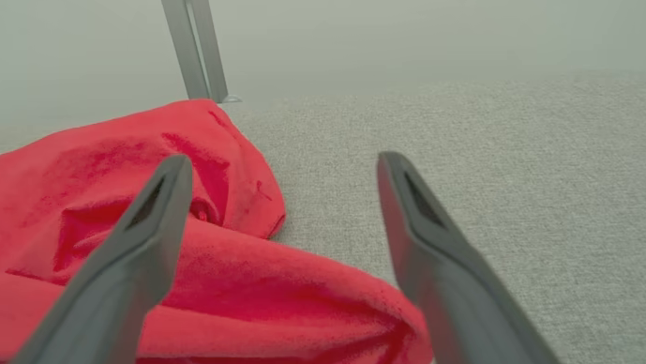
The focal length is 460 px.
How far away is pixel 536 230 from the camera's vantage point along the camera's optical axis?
0.30 metres

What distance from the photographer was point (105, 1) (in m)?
0.72

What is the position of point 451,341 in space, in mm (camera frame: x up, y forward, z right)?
(-24, 74, 19)

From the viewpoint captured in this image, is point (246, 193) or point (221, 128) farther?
point (221, 128)

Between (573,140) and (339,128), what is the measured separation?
18.2cm

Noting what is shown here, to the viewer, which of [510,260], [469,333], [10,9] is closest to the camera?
[469,333]

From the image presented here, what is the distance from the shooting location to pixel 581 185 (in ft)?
1.08

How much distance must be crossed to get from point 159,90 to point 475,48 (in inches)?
22.00

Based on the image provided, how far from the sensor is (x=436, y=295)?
8.1 cm

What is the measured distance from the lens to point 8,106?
2.724 ft

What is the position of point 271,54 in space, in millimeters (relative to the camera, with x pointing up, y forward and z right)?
(220, 786, -88)

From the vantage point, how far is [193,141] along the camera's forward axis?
288 mm

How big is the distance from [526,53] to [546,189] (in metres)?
0.55

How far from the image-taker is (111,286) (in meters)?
0.07

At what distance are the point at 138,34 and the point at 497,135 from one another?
0.63 metres

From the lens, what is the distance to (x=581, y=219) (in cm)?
30.3

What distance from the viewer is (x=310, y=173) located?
0.36 m

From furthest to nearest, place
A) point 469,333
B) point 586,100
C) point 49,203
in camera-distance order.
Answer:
point 586,100, point 49,203, point 469,333

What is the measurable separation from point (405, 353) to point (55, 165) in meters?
0.26

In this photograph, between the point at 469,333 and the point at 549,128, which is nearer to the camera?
the point at 469,333

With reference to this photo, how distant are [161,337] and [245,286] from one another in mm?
41

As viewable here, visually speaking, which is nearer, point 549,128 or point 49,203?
point 49,203

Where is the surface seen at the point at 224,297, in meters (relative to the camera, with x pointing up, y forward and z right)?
(-0.052, 0.213, -0.045)
